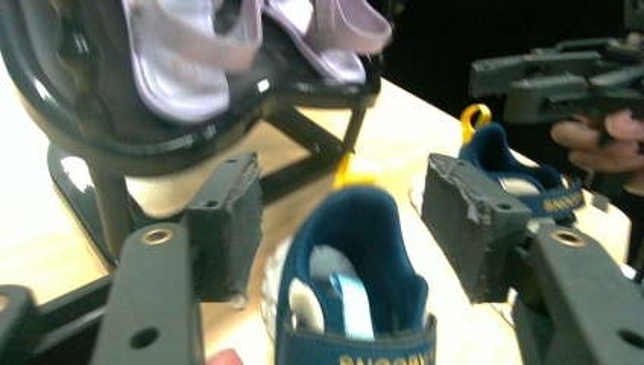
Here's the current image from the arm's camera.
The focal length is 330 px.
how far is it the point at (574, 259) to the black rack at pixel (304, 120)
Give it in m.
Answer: About 0.369 metres
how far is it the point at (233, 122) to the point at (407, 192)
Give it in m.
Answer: About 0.232 metres
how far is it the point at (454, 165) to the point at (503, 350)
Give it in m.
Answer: About 0.219 metres
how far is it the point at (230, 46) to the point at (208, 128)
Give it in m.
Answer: About 0.047 metres
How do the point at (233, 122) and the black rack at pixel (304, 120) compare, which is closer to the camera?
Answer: The point at (233, 122)
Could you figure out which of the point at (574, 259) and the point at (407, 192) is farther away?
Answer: The point at (407, 192)
